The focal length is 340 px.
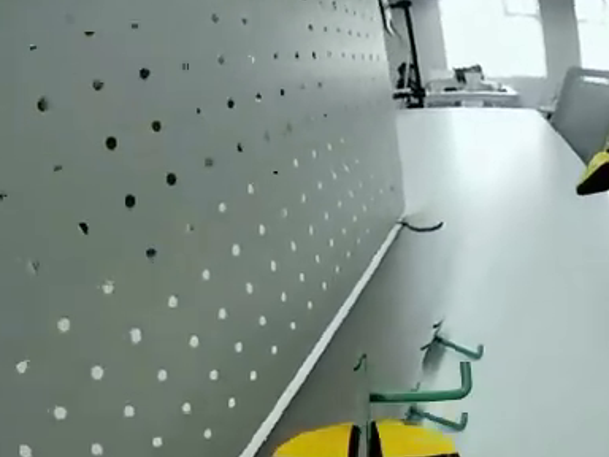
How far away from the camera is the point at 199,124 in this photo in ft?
0.528

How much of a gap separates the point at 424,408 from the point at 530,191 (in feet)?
1.512

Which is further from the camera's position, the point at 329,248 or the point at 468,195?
the point at 468,195

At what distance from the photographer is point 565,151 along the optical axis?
0.675 metres

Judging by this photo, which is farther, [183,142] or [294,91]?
[294,91]

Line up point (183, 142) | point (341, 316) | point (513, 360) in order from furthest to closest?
point (341, 316)
point (513, 360)
point (183, 142)

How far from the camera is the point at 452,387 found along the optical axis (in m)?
0.204

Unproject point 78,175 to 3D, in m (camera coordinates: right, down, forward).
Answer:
(-0.090, -0.023, 0.109)

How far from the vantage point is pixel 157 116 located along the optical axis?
0.139 m

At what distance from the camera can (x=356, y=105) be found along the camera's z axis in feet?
1.038

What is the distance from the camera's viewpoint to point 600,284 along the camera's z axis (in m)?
0.243

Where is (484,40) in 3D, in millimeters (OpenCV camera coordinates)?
(2578, -3004, 4025)

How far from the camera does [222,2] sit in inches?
6.27

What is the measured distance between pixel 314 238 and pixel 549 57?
566.5cm

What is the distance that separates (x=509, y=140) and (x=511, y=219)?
0.591 metres

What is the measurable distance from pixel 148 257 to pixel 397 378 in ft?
0.635

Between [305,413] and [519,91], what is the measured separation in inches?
216.99

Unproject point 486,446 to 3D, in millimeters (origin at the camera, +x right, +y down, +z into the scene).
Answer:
(110, 136, 154)

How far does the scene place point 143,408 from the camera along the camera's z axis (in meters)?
0.130

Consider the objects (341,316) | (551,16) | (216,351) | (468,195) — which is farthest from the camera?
(551,16)

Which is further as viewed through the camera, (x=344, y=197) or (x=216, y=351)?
(x=344, y=197)

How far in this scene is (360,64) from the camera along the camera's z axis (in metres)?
0.322

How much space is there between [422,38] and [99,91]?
18.475 ft
